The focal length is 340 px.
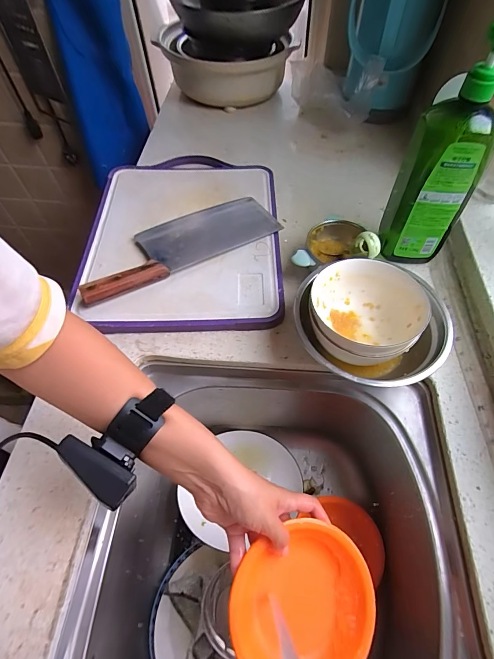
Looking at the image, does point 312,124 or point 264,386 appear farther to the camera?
point 312,124

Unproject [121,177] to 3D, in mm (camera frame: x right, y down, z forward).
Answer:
(-229, -278, 677)

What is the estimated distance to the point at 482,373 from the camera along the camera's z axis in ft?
1.441

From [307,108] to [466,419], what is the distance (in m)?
0.789

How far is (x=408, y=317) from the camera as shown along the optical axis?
0.418 meters

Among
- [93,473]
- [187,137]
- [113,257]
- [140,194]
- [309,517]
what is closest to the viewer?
[93,473]

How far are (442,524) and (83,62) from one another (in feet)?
3.336

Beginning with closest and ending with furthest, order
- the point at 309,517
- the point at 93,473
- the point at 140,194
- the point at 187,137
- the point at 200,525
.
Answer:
the point at 93,473, the point at 309,517, the point at 200,525, the point at 140,194, the point at 187,137

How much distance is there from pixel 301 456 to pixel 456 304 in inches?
14.00

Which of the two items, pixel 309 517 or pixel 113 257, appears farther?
pixel 113 257

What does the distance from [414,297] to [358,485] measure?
0.329 metres

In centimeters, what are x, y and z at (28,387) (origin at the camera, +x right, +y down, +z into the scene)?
(-18.4, 5.1, 30.2)

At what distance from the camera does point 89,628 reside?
1.078 ft

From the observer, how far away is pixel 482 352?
44.9 centimetres

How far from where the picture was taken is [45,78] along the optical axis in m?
0.780

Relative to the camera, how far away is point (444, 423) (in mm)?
399

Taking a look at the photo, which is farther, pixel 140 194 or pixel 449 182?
pixel 140 194

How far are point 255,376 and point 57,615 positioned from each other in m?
0.319

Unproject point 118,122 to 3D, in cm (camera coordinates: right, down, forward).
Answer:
(-28.7, -46.3, 83.9)

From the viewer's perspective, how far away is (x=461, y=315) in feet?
1.619

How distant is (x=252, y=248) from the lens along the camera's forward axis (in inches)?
22.18

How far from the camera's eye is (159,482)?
0.514 meters

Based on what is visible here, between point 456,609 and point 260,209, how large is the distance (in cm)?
60.9
